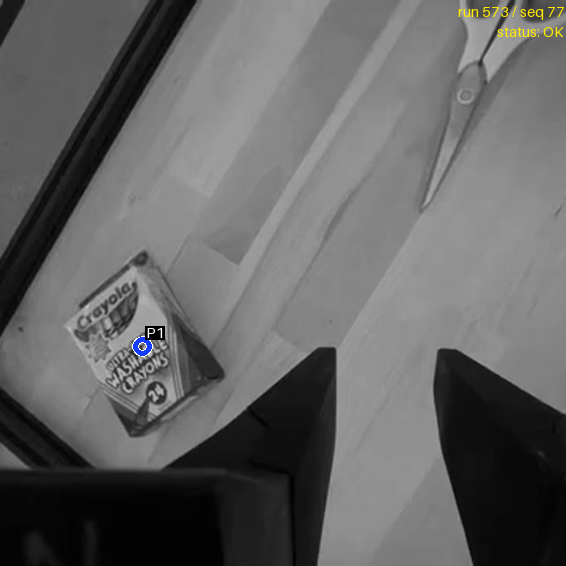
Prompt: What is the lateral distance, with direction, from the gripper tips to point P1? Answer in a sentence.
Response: Lining my fingers up with point P1 takes a sideways move of 0.147 meters to the left.

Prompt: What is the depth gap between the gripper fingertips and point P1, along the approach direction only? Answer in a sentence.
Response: Ignoring sideways offset, point P1 is ahead of the fingertips along the approach axis by 0.217 meters.

